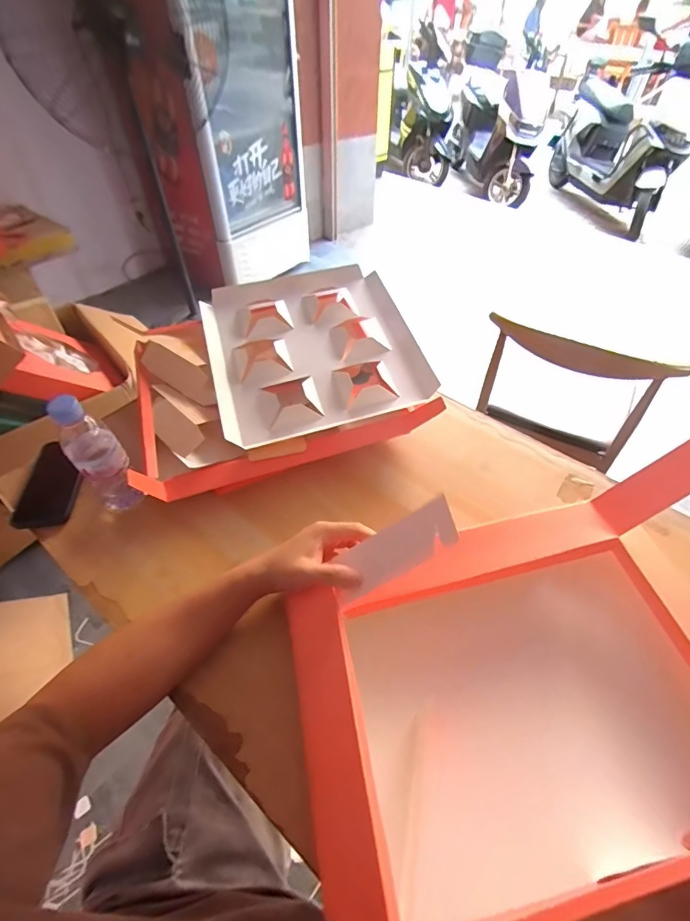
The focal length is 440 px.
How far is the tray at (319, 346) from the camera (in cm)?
75.6
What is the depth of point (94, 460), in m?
0.532
